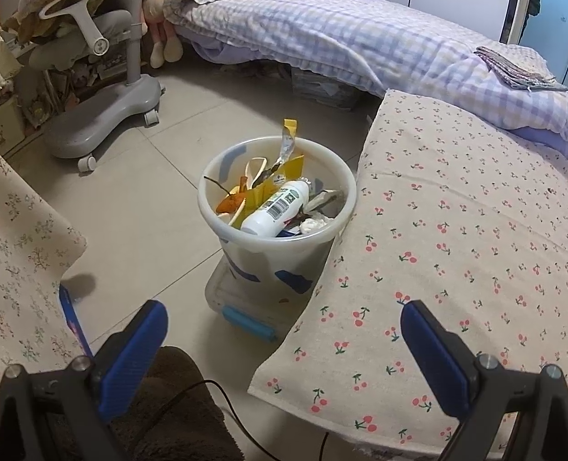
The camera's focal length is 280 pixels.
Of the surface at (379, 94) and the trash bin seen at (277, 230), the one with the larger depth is the surface at (379, 94).
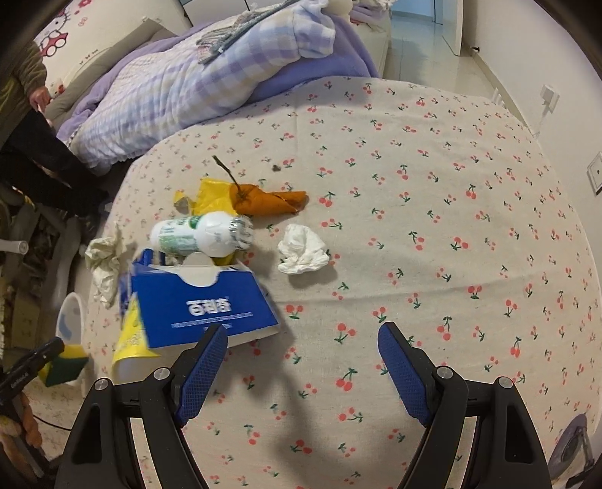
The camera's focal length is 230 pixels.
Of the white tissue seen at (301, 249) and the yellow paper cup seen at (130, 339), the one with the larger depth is the white tissue.
